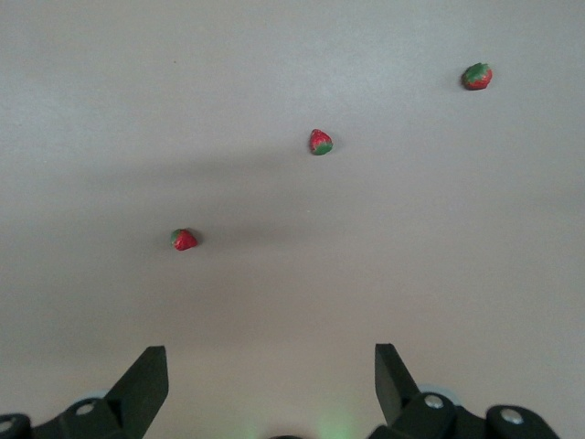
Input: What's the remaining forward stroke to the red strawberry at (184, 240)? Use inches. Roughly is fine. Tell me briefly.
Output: Roughly 15 inches ahead of the tips.
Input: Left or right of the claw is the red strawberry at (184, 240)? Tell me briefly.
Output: My answer: left.
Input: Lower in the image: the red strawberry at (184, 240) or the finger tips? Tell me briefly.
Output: The finger tips are lower in the image.
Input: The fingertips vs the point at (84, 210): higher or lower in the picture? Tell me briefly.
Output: The fingertips are lower in the picture.
